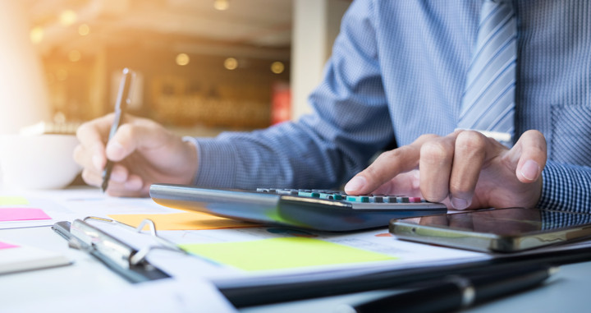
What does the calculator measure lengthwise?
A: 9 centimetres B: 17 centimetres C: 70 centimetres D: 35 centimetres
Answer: B
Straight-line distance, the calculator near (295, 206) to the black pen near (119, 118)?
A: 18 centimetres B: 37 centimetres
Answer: B
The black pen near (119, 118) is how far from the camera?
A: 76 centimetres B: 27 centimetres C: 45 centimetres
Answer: A
